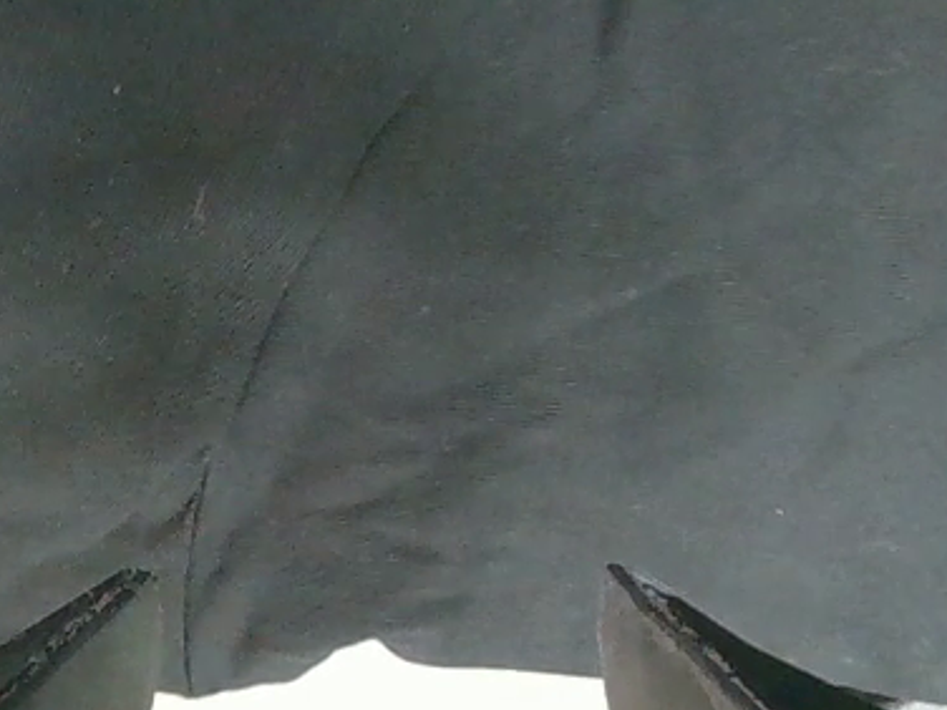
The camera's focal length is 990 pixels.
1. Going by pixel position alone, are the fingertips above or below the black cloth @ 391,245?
The fingertips appear below the black cloth @ 391,245 in the picture.
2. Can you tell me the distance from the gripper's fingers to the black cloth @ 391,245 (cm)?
About 5.1 cm straight-line.
